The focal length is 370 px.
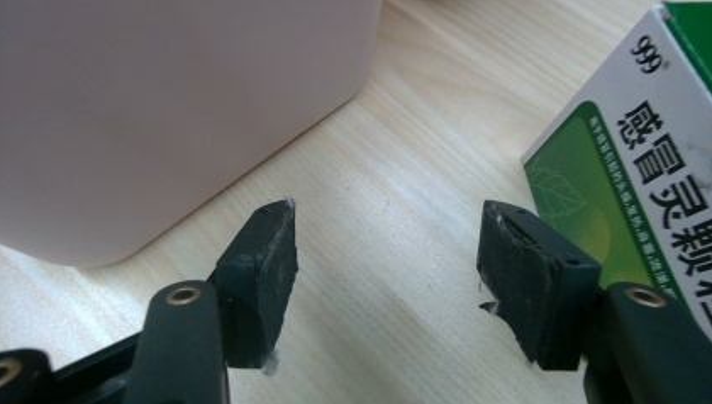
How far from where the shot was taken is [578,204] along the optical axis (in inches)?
5.02

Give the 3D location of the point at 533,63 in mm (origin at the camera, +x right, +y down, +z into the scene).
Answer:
(93, -73, 193)

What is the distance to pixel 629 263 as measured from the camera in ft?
0.353

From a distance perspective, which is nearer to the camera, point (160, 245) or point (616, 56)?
point (616, 56)

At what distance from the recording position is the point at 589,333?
6.9 cm

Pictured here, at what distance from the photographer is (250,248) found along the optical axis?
0.073m

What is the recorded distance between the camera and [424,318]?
130 mm

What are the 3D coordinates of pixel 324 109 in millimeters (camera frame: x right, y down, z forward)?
(-14, -40, 159)

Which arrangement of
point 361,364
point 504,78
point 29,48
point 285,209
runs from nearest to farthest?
point 29,48
point 285,209
point 361,364
point 504,78

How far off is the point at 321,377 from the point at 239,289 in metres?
0.065

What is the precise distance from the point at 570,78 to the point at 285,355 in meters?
0.190

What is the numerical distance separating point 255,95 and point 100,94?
0.153 feet

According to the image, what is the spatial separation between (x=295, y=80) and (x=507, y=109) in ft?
0.346

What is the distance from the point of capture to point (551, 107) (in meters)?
0.181

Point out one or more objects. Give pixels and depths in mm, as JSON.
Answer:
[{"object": "pink box wall", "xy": [166, 107], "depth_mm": 98}, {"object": "medicine box", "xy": [641, 168], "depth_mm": 103}]

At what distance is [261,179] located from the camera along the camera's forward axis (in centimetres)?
14.9

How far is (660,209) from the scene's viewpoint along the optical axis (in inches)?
3.85

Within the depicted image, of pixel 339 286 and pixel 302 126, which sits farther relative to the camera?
pixel 302 126
